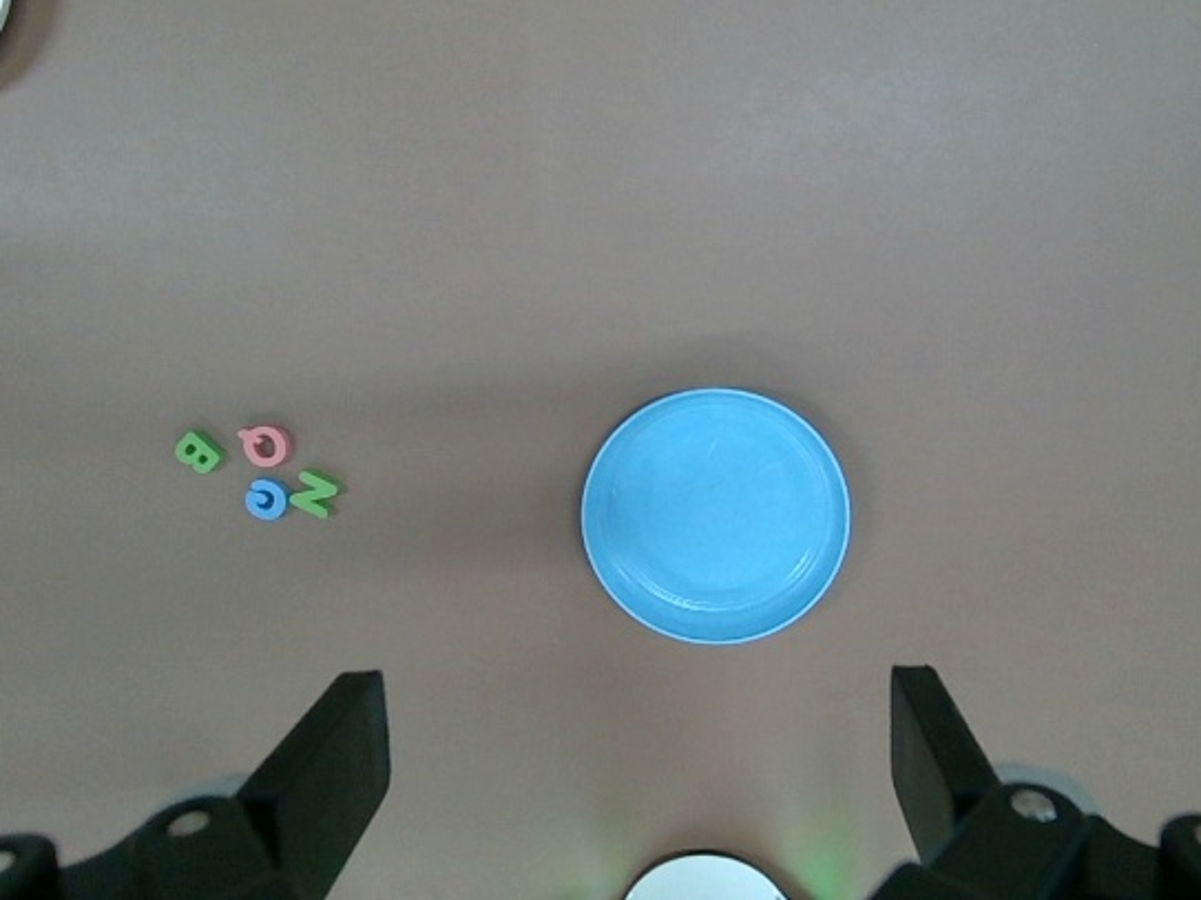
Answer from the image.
The width of the blue plate is 19.6 cm.
In camera coordinates, the blue plate has a depth of 64.8 cm.
